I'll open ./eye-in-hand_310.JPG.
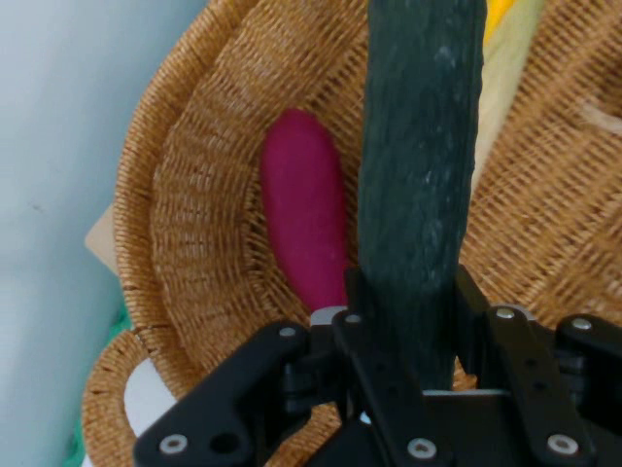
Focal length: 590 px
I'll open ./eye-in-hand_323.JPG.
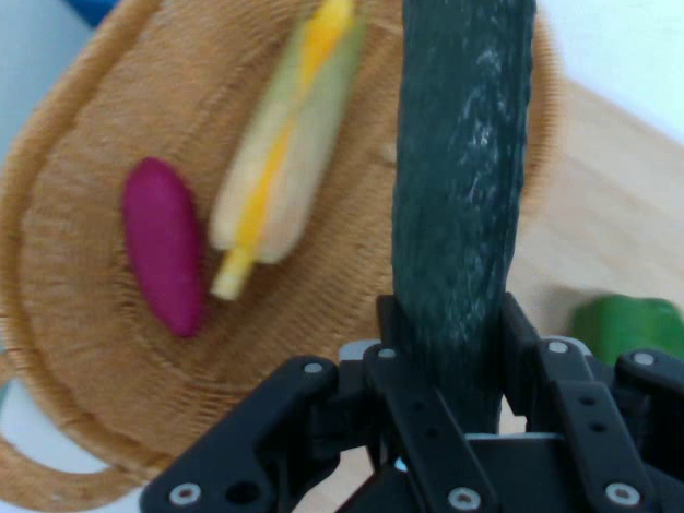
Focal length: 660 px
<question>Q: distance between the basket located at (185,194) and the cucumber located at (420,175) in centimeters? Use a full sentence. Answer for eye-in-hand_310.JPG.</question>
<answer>The distance separating the basket located at (185,194) and the cucumber located at (420,175) is roughly 19.7 centimetres.</answer>
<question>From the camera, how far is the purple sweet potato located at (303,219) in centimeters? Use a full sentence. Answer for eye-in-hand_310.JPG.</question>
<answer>Along the camera's viewing axis, the purple sweet potato located at (303,219) is 30.5 centimetres out.</answer>
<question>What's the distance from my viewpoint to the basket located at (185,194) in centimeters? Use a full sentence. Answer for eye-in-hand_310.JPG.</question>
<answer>The basket located at (185,194) sits 33.3 centimetres from the camera.</answer>
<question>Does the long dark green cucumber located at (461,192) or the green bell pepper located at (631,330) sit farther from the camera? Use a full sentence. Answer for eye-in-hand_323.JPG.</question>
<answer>Between the long dark green cucumber located at (461,192) and the green bell pepper located at (631,330), the greater distance from the camera belongs to the green bell pepper.</answer>
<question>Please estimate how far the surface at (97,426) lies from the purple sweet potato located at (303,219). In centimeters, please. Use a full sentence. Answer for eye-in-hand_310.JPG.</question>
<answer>The direct distance between the surface at (97,426) and the purple sweet potato located at (303,219) works out to 13.5 centimetres.</answer>
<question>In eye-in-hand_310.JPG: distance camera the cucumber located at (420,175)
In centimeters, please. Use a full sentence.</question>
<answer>The camera sees the cucumber located at (420,175) at a depth of 16.4 centimetres.</answer>
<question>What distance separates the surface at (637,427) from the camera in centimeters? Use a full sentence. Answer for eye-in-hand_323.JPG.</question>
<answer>The surface at (637,427) appears at a camera distance of 14.3 centimetres.</answer>
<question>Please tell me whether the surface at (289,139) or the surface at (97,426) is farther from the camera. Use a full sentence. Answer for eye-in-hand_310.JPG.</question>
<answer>Of the surface at (289,139) and the surface at (97,426), the more distant from the viewpoint is the surface at (289,139).</answer>
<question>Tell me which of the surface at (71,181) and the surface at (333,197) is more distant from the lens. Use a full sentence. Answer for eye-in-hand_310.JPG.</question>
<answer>From the camera's viewpoint, the farther of the surface at (71,181) and the surface at (333,197) is the surface at (71,181).</answer>
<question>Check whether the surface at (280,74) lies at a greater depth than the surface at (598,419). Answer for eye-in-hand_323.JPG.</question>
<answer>yep</answer>
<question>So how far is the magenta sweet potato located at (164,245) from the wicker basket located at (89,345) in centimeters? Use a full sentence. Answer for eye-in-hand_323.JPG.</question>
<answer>The Euclidean distance from the magenta sweet potato located at (164,245) to the wicker basket located at (89,345) measures 8.2 centimetres.</answer>
